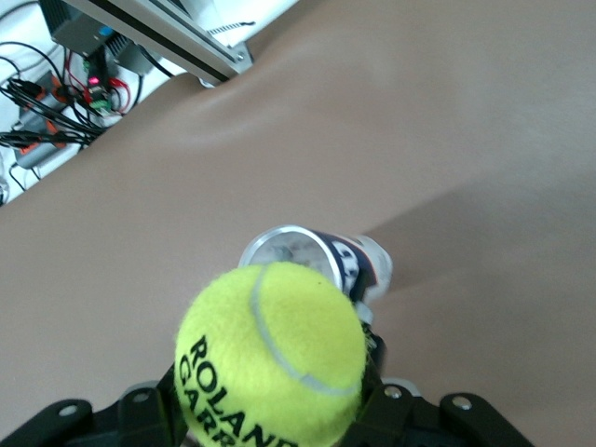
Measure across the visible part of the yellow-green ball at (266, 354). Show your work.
Actual size ~ 6.3 cm
Opposite edges: (175, 354), (365, 354)
Size in pixels = 365 - 175 = 190 px
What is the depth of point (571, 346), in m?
0.351
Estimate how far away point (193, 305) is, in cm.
11.9
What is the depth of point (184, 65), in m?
0.413
